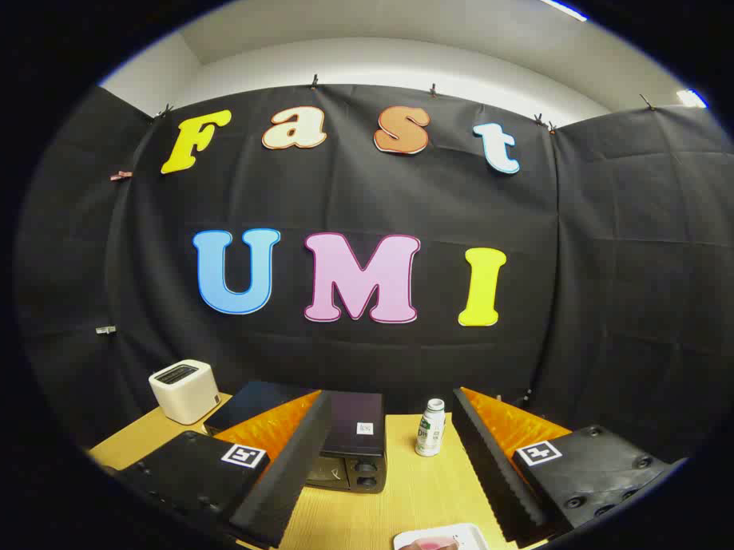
the spot at column 387, row 358 observed depth: 839 millimeters.
camera range to the toaster oven at column 353, row 449: 323 millimeters.
depth order the small white bottle at column 430, row 428 vs the spot at column 569, row 274 - farther: The spot at column 569, row 274.
the spot at column 258, row 115 distance from viewpoint: 818 millimeters.
the spot at column 419, row 366 range from camera: 845 millimeters.
range to the spot at column 545, row 397: 845 millimeters.
the spot at column 381, row 194 z distance from camera: 850 millimeters.
